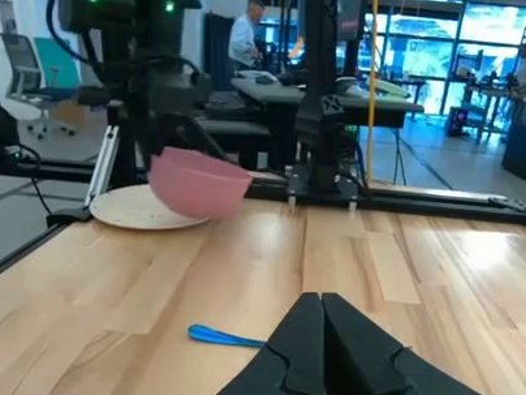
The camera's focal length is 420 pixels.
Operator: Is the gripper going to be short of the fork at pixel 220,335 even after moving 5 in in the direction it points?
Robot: yes
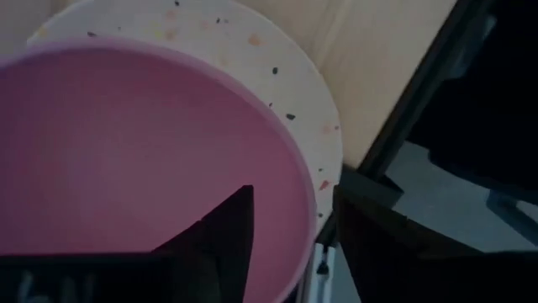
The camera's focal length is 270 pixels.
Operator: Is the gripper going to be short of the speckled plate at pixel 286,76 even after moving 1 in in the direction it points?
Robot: yes
